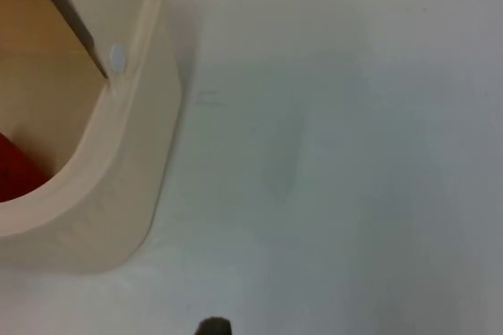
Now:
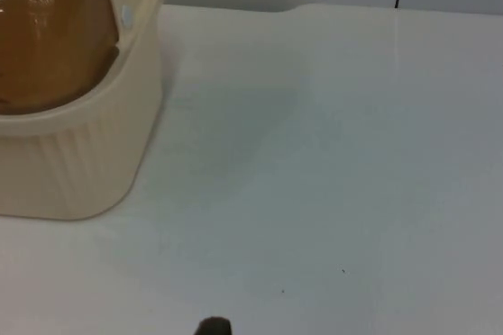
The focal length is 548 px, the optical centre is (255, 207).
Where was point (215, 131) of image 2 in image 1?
[245, 137]
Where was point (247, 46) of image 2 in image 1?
[281, 3]
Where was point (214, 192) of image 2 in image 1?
[246, 226]
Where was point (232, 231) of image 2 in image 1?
[268, 281]
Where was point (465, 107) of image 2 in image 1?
out of view
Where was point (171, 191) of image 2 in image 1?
[198, 226]
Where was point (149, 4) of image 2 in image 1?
[148, 18]
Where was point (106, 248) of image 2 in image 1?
[130, 305]
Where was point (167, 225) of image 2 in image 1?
[194, 274]
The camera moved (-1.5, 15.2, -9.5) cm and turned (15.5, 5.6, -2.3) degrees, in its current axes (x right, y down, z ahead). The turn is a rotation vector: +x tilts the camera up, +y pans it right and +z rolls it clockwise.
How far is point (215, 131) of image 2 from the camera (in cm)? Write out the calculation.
Match in image 1: (245, 137)
Lens distortion: small
Without the rotation = (245, 137) rotated by (-15.5, -5.6, 2.3) degrees = (191, 285)
Parallax in y = 285 - 131 = 154 px
Pixels from centre = 285 - 207 = 78 px
Depth = (focal length * move down - pixels from centre * move ahead) / parallax = (548 * 15.2 - 78 * (-9.5)) / 154 = (8329.6 - (-741)) / 154 = 9070.6 / 154 = 58.9 cm
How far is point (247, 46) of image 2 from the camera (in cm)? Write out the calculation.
Match in image 1: (281, 3)
Lens distortion: small
Without the rotation = (281, 3) rotated by (-15.5, -5.6, 2.3) degrees = (232, 160)
Parallax in y = 160 - 46 = 114 px
Pixels from centre = 160 - 207 = -47 px
Depth = (focal length * move down - pixels from centre * move ahead) / parallax = (548 * 15.2 - (-47) * (-9.5)) / 114 = (8329.6 - 446.5) / 114 = 7883.1 / 114 = 69.2 cm
